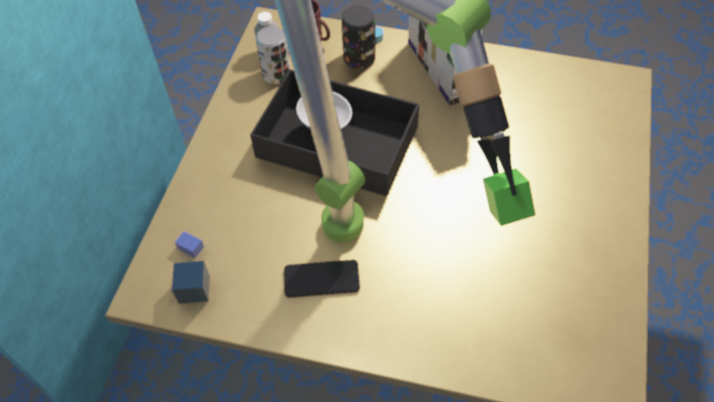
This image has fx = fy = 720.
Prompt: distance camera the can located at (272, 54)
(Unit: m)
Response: 1.58m.

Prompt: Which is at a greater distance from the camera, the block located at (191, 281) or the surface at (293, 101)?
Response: The surface at (293, 101).

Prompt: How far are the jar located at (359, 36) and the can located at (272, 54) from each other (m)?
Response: 0.19m.

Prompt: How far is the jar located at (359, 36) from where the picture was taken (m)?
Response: 1.59m.

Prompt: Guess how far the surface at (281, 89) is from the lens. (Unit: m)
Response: 1.56m.

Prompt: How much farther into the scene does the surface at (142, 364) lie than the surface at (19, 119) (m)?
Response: 0.66m.

